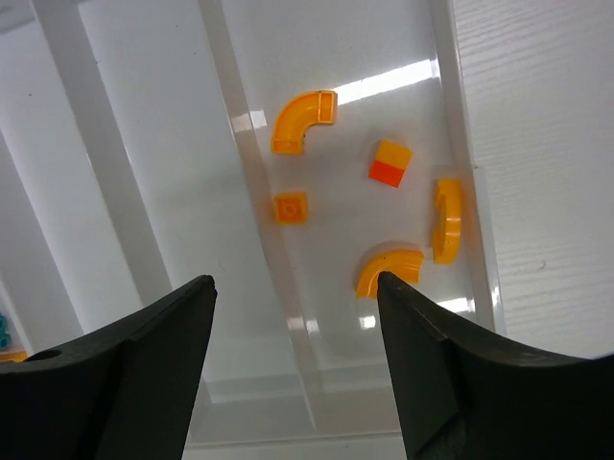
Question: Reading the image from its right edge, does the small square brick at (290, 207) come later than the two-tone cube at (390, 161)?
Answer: yes

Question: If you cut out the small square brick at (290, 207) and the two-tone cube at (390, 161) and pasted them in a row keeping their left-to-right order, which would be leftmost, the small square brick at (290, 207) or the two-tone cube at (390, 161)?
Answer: the small square brick

